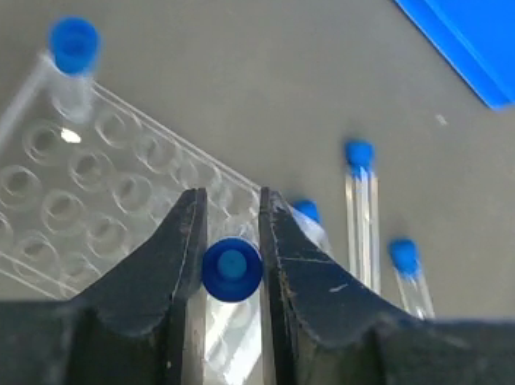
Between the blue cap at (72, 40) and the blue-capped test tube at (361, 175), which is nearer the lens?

blue cap

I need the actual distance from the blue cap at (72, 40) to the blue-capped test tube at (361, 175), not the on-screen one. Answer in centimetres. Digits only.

17

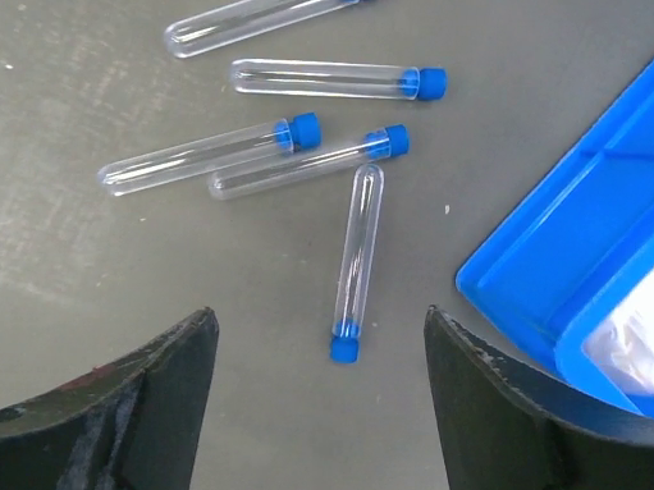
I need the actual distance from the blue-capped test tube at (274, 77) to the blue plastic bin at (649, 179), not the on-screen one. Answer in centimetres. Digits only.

15

